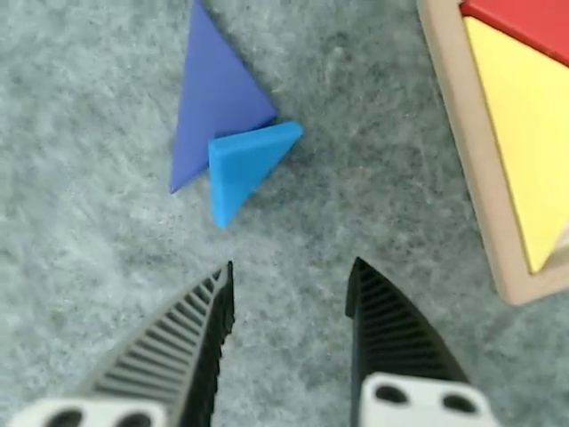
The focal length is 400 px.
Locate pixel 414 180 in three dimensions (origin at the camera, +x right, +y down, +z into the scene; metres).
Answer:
(0.051, -0.013, 0.156)

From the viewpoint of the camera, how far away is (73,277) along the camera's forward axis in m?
0.16

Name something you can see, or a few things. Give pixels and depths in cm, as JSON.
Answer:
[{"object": "dark blue triangle", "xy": [214, 98], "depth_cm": 14.2}, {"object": "wooden tray", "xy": [464, 160], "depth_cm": 15.2}]

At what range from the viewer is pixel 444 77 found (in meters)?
0.15

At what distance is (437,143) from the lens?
154mm

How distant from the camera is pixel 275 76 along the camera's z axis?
151mm

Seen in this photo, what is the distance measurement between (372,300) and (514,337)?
0.10 meters

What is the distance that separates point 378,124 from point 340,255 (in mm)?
53

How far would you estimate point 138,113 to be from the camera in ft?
0.50

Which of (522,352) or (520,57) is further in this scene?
(522,352)

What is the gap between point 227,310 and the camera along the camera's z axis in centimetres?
11.6

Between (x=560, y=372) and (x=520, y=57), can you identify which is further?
(x=560, y=372)

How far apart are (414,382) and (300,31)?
0.406ft

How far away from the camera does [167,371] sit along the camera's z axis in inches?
3.25

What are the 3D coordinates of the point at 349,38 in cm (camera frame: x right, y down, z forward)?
(2.5, -6.4, 14.9)

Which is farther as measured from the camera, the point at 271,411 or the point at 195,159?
the point at 271,411

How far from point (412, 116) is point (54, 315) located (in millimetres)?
162

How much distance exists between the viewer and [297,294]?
162mm
